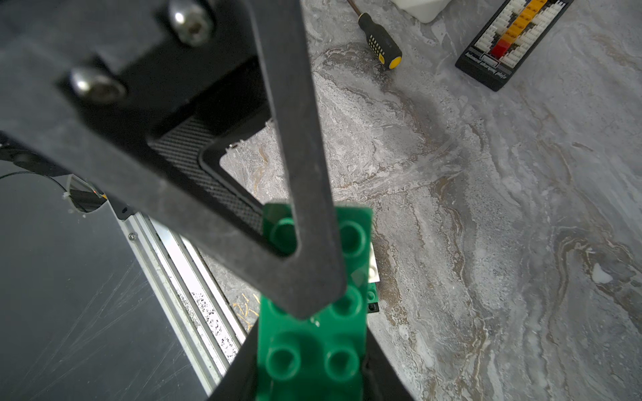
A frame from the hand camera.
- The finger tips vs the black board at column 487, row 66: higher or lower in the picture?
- In the picture, the finger tips appear lower than the black board at column 487, row 66.
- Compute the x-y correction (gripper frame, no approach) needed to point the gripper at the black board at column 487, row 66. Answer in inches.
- The gripper should go 9.1 in to the right and 3.9 in up.
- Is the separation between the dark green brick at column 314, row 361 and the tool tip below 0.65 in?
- no
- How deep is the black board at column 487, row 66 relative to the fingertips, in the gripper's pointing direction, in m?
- 0.279 m in the pointing direction.
